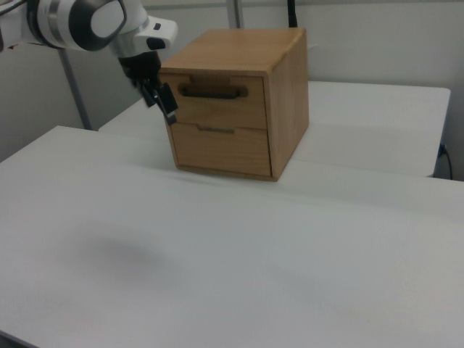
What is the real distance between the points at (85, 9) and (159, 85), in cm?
21.4
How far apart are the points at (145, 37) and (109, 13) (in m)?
0.093
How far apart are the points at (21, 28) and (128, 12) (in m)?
0.174
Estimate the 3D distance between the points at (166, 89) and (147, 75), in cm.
4.4
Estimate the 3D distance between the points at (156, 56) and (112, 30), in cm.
14.6
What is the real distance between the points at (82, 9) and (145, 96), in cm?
30.8
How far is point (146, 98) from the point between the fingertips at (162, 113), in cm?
5.0
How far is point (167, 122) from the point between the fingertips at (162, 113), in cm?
5.1
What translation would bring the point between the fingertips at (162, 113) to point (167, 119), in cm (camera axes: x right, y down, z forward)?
1.8, 1.8, -4.6
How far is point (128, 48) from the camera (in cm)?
79.1
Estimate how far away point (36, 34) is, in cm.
71.8
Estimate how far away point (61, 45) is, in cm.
71.2
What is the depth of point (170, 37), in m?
0.785
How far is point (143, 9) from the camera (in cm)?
78.5
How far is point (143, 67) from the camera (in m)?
0.831
